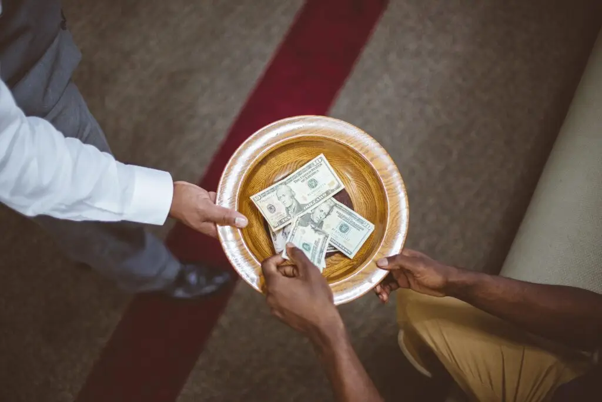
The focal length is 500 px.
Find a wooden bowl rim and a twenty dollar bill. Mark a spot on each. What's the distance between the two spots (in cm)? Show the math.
Wooden bowl rim: at (342, 136), depth ≈ 97.6 cm
Twenty dollar bill: at (298, 193), depth ≈ 97.6 cm
Difference across the image ≈ 13.8 cm
Depth difference = 97.6 − 97.6 = 0.0 cm
Total distance = √(difference across the image² + depth difference²) = √(13.8² + 0.0²) = 13.8 cm
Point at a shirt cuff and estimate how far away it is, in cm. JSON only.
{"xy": [150, 196], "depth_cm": 83.2}
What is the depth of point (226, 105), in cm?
138.1
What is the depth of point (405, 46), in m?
1.434
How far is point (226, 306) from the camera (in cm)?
126.2
